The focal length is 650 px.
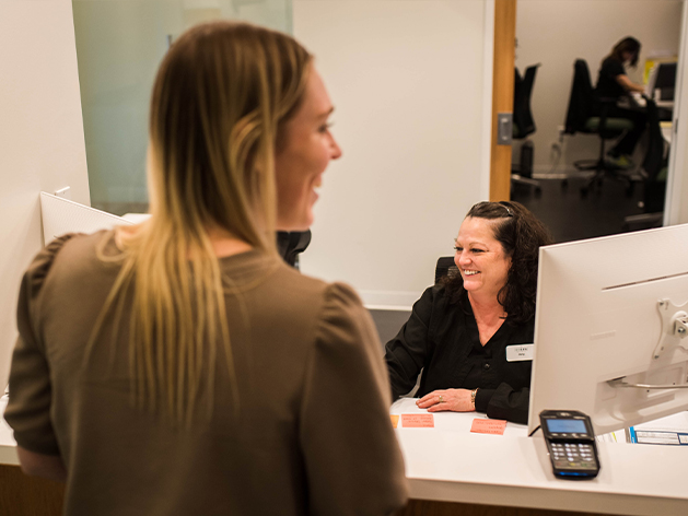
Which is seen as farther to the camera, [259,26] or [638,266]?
[638,266]

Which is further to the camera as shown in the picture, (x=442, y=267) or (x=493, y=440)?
(x=442, y=267)

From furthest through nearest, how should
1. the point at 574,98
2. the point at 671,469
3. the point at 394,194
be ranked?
1. the point at 574,98
2. the point at 394,194
3. the point at 671,469

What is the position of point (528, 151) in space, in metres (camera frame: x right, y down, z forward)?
(1.99, -1.15, 6.97)

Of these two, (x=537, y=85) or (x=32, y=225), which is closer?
(x=32, y=225)

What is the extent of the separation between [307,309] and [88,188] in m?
1.96

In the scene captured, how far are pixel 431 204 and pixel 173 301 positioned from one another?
11.5ft

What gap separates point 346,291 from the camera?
65cm

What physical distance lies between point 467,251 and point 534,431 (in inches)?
29.2

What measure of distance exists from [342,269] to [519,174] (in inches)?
142

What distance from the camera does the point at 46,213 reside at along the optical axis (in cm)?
188

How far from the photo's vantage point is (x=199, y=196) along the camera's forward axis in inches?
25.4

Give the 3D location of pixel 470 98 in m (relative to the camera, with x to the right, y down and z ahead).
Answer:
(0.75, -0.94, 3.84)

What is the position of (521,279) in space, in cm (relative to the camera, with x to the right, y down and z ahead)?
(54, 6, 195)

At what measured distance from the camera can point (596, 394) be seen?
4.43ft

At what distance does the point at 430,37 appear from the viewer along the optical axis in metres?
3.79

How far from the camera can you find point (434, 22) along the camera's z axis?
3.76 m

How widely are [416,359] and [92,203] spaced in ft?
5.50

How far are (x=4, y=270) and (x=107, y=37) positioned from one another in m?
1.41

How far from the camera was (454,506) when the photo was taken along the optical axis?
3.95 ft

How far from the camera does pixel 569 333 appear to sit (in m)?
1.27

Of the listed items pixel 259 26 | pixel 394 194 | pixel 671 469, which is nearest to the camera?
pixel 259 26

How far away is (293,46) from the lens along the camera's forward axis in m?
0.68
